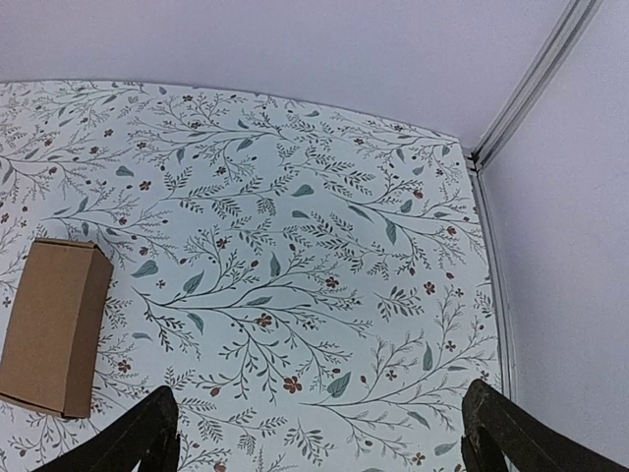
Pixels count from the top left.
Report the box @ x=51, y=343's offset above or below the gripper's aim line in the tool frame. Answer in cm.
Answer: down 11.0
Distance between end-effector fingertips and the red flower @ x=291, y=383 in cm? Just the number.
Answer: 25.1
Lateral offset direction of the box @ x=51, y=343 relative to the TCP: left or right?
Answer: left
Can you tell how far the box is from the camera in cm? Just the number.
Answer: 24.2
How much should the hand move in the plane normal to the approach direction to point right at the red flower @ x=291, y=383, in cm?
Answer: left 2.5 and down 18.7
